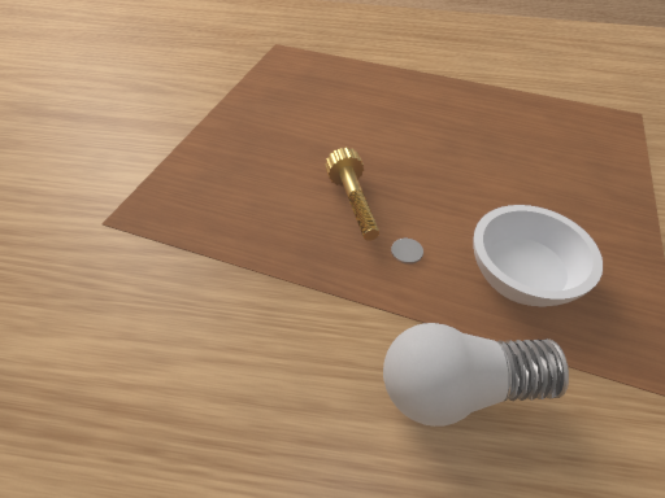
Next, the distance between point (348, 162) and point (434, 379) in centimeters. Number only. 16.0
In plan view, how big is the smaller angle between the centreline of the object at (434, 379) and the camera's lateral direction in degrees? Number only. 3
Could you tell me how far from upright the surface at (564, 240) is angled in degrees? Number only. 23
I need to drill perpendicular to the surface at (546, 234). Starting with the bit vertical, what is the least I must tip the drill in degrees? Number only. 63
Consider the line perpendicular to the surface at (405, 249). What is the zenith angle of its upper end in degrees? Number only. 0
